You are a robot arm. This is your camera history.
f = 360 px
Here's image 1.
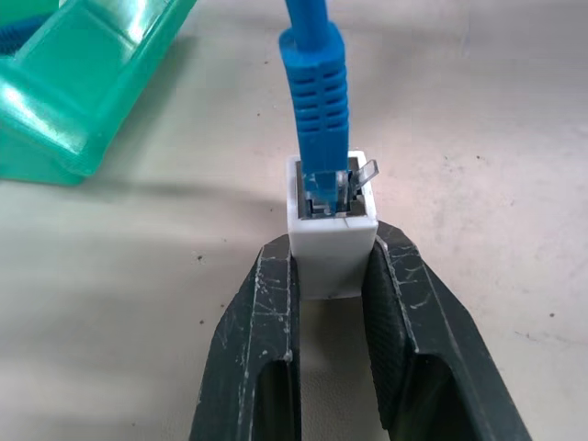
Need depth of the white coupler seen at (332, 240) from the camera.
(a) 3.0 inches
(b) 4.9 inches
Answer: (a) 3.0 inches
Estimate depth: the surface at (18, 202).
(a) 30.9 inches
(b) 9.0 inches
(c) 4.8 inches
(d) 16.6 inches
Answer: (c) 4.8 inches
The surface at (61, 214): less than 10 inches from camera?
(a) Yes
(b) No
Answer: (a) Yes
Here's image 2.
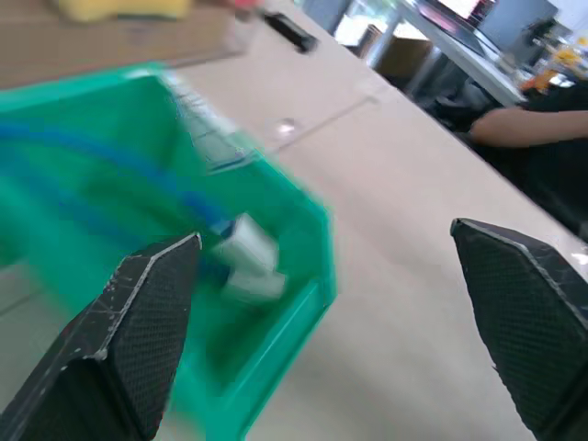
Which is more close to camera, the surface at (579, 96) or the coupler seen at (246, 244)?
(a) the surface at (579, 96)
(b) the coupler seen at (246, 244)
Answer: (b) the coupler seen at (246, 244)
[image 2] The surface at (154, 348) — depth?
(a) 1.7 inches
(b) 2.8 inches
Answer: (b) 2.8 inches
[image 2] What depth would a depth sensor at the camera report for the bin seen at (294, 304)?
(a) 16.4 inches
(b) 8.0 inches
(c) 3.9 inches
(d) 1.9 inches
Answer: (b) 8.0 inches
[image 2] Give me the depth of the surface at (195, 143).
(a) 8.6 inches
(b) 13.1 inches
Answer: (a) 8.6 inches
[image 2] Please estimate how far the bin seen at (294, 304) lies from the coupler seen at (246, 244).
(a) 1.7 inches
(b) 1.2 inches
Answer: (a) 1.7 inches
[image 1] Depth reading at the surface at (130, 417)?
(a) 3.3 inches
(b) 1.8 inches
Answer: (a) 3.3 inches
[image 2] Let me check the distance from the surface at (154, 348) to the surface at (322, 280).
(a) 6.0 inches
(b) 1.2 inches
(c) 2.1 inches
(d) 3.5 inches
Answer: (a) 6.0 inches
